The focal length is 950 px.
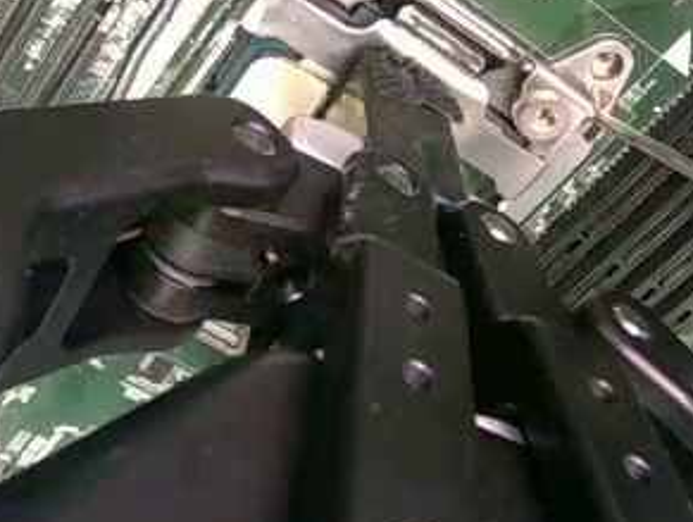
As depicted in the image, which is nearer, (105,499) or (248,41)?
(105,499)

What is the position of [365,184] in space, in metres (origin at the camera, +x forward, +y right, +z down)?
(0.117, 0.002, -0.010)

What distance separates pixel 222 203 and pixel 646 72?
0.090 metres

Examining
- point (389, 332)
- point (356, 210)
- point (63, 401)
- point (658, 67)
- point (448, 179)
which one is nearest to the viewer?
point (389, 332)

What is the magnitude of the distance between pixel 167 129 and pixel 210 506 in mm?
49

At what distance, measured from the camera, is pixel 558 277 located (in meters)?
0.186

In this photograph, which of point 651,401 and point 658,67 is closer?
point 651,401

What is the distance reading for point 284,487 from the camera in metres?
0.074

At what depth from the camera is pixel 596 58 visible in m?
0.159

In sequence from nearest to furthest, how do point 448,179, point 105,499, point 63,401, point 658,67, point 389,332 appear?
point 105,499, point 389,332, point 448,179, point 658,67, point 63,401

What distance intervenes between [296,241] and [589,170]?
80 mm

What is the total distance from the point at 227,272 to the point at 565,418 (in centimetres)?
4.2

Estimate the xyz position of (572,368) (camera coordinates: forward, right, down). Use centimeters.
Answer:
(9.9, 2.3, 1.1)

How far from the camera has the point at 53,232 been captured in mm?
86

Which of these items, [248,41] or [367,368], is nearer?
[367,368]

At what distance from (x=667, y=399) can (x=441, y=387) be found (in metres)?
0.041

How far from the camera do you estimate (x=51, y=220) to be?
8.5 centimetres

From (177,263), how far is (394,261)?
0.025 metres

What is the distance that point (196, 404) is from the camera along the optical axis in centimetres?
7.7

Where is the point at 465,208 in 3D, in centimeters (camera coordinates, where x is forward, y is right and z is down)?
(12.8, 1.6, -0.7)

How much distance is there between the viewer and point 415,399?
0.081 m

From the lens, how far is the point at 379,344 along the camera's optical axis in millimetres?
84

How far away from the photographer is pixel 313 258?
114 mm
